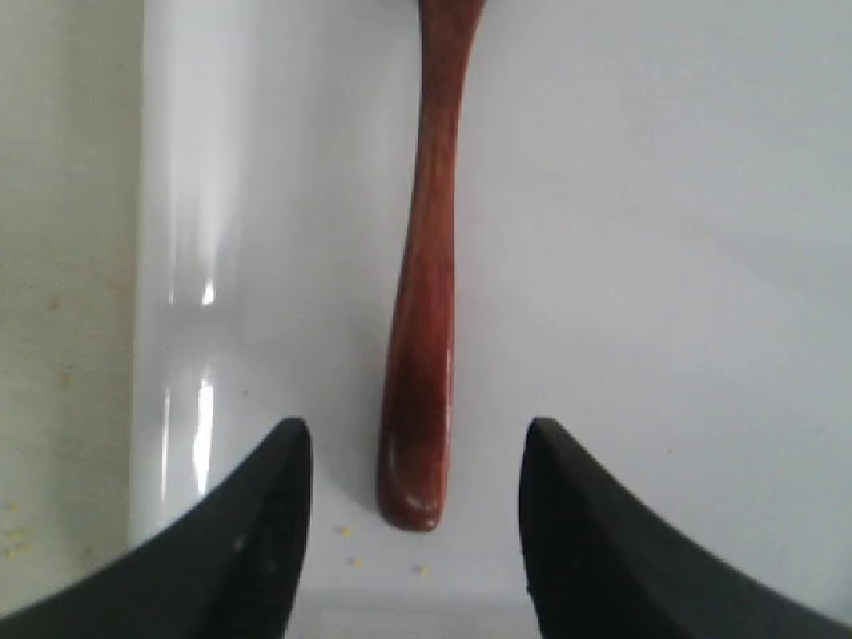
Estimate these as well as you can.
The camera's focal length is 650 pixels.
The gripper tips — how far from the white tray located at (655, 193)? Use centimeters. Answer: 8.0 cm
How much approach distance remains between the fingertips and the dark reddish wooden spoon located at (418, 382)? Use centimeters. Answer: 2.8 cm
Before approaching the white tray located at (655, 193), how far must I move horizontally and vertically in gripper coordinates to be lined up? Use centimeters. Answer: 5.3 cm right and 4.1 cm up
